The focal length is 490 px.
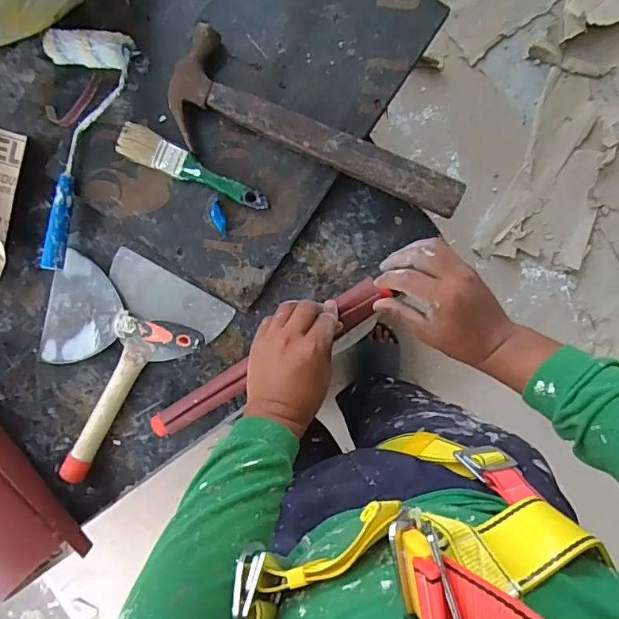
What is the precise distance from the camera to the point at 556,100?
127.7 centimetres

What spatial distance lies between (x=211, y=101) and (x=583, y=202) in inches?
43.63

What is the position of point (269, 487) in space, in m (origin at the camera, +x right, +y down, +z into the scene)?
(-0.034, 0.155, 0.425)

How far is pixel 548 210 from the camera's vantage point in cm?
129.3

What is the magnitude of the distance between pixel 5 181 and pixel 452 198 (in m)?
0.53

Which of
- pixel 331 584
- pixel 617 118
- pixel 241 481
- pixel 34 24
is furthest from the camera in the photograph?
pixel 617 118

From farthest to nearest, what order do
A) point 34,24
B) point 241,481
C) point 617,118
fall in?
point 617,118 → point 34,24 → point 241,481

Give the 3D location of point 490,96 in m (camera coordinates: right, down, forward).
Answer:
(0.481, -0.565, 1.296)

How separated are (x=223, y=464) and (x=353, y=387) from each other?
0.86 metres

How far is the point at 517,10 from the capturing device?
50.27 inches

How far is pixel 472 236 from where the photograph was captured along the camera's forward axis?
1.33 metres

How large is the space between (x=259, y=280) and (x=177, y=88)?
0.750 ft

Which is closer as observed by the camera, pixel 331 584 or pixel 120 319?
pixel 331 584

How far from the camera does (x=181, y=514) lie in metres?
0.39

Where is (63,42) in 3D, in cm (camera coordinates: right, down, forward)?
(-27.8, -30.2, 55.4)

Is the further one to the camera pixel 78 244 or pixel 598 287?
pixel 598 287

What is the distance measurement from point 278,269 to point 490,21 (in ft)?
3.69

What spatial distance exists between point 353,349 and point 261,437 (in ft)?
3.01

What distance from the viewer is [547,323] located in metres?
1.33

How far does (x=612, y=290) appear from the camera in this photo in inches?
51.54

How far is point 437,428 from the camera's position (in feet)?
1.89

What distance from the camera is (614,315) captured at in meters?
1.32

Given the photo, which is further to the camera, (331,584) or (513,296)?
(513,296)
